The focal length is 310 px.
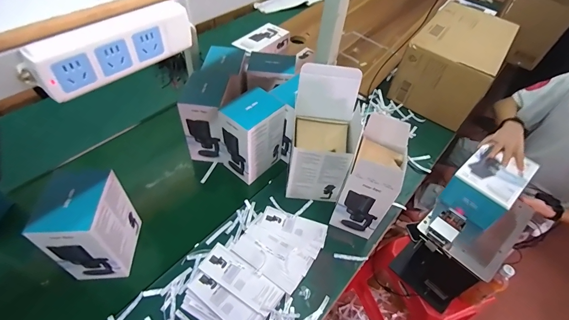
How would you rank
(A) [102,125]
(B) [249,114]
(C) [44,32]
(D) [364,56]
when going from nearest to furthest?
(C) [44,32], (B) [249,114], (A) [102,125], (D) [364,56]

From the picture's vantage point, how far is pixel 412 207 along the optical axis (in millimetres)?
1343

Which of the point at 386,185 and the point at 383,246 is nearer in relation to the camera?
the point at 386,185

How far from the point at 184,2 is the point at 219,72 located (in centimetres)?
60.1

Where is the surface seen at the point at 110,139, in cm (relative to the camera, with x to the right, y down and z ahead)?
(-58.7, -6.9, 103.3)

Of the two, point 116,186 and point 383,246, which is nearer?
point 116,186

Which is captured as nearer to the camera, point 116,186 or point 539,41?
point 116,186

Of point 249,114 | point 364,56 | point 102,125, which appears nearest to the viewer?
point 249,114

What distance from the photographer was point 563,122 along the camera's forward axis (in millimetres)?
1048

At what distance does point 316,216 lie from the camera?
0.89 metres

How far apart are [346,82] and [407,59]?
0.52 m

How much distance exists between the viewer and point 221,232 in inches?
32.52

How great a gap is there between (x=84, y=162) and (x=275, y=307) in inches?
30.20

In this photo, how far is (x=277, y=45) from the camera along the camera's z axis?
4.234ft

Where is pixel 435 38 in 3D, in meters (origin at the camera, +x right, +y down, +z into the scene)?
(0.544, -0.438, 1.104)

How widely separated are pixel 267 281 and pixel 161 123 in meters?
0.74

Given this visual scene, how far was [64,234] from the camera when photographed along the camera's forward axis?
56.5cm

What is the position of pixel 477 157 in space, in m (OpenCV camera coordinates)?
(0.576, -0.008, 0.912)

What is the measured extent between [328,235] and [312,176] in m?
0.17

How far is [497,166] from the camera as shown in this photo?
35.16 inches

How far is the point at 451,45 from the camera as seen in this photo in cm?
108.1

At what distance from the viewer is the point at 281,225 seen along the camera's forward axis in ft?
2.76

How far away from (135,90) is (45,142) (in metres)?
0.36
